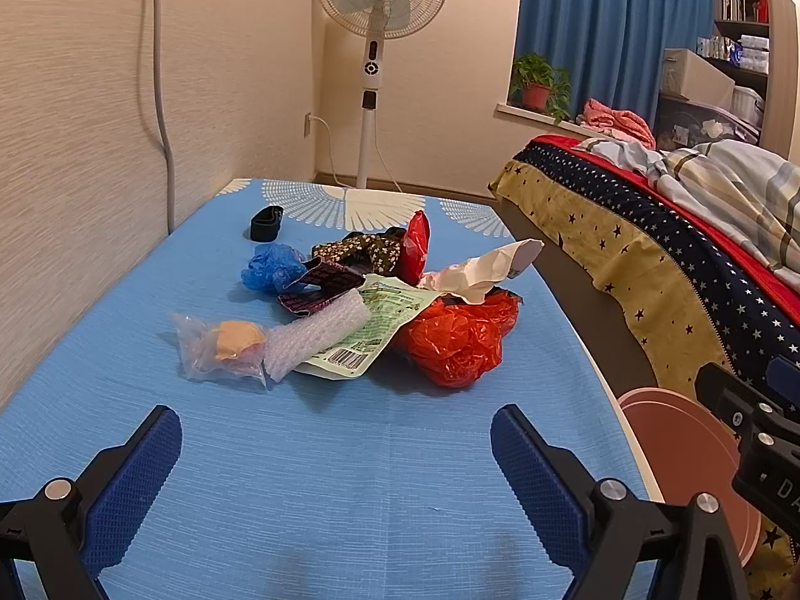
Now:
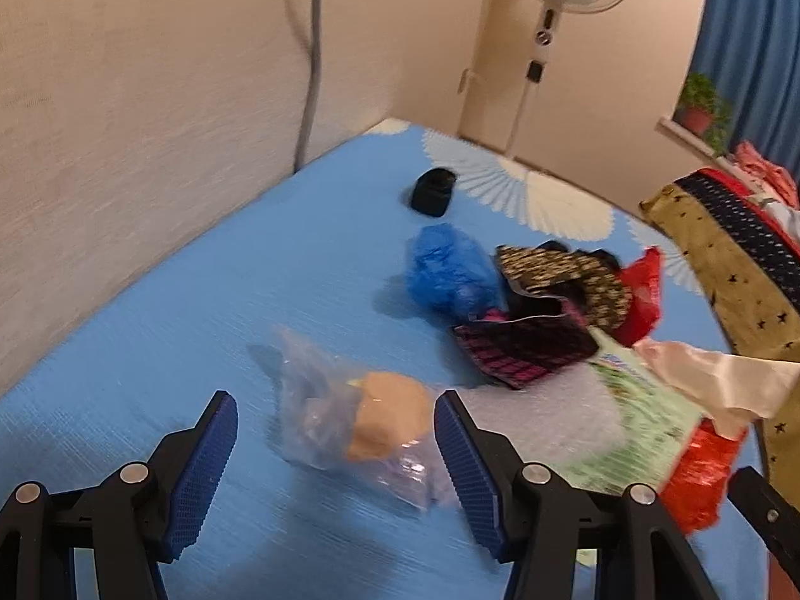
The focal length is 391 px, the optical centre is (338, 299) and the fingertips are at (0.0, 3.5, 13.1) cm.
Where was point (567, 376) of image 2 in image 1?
[339, 299]
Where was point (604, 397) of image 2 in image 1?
[357, 301]
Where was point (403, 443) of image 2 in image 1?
[243, 347]
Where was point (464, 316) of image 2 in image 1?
[280, 289]
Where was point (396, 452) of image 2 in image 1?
[241, 352]
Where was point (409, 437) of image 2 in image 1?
[246, 344]
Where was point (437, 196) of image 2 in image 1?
[267, 226]
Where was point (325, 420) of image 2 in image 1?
[201, 350]
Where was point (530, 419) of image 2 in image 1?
[307, 325]
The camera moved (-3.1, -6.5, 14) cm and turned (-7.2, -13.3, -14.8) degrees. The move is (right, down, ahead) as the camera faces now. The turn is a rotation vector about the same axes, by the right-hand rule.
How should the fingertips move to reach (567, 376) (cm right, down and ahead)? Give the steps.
Match in image 1: (339, 299)
Lens distortion: too large to triangulate
Depth by eye ≈ 16.3 cm
Right of the camera ≈ 11.1 cm
Down from the camera ≈ 3.7 cm
From the fingertips = (right, down, depth) - fingertips = (11.1, 3.7, 16.3) - (0.0, 3.5, 13.1) = (11.1, 0.2, 3.2) cm
Between the fingers? no
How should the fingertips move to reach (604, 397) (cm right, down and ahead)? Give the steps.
Match in image 1: (357, 301)
Lens distortion: too large to triangulate
Depth by eye ≈ 14.0 cm
Right of the camera ≈ 11.8 cm
Down from the camera ≈ 4.4 cm
From the fingertips = (right, down, depth) - fingertips = (11.8, 4.4, 14.0) - (0.0, 3.5, 13.1) = (11.8, 0.9, 0.9) cm
Between the fingers? no
